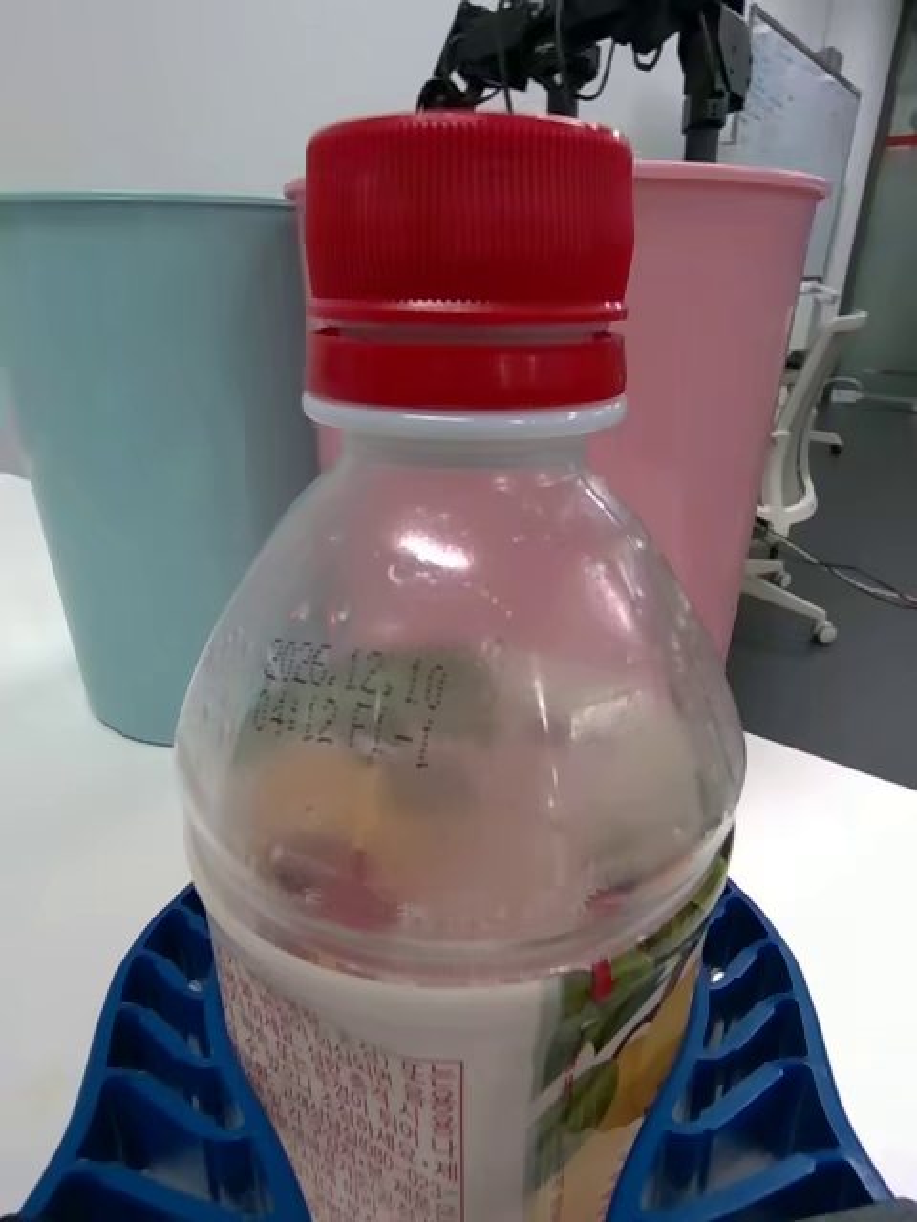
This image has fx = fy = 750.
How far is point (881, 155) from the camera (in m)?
5.29
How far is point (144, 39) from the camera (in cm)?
132.2
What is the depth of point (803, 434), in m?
2.09
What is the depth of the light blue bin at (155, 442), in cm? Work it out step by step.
True span: about 22.1 cm
Opposite edges: (158, 195), (158, 745)
Span in the image = 745 - 195 = 550 px
Distance from the camera = focal length * true span / span in the image = 750 * 22.1 / 550 = 30.1 cm
